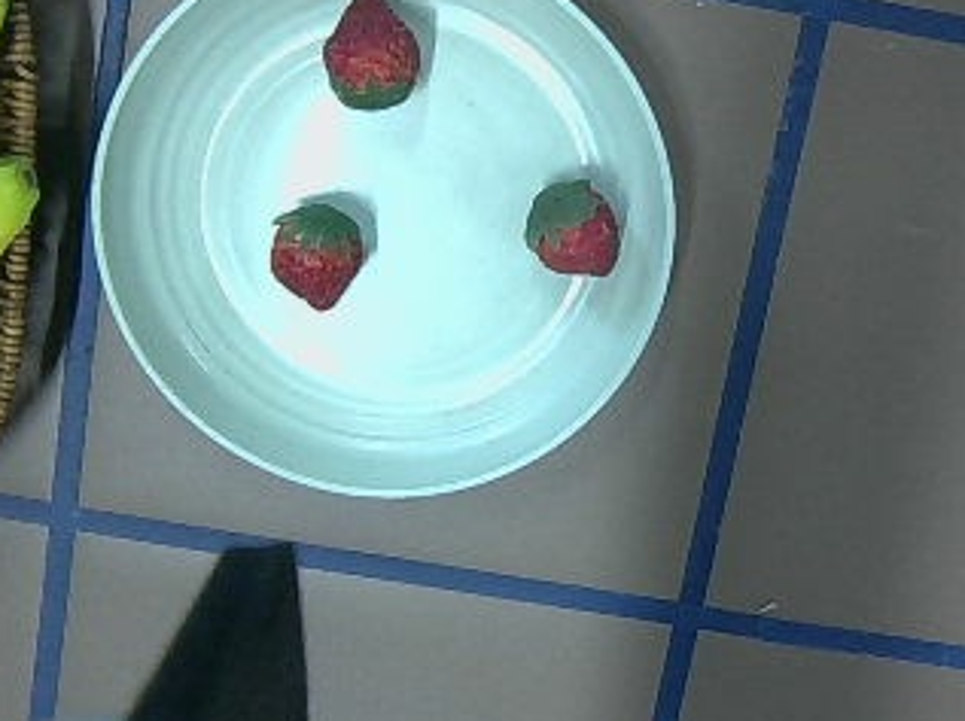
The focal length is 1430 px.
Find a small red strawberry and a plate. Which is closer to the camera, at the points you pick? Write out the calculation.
Small red strawberry: at (372, 59), depth ≈ 46.1 cm
Plate: at (461, 357), depth ≈ 51.2 cm
Depths: 46.1 < 51.2
Closer to the camera: small red strawberry
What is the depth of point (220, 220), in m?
0.500
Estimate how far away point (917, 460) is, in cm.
53.3
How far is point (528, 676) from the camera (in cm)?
55.1
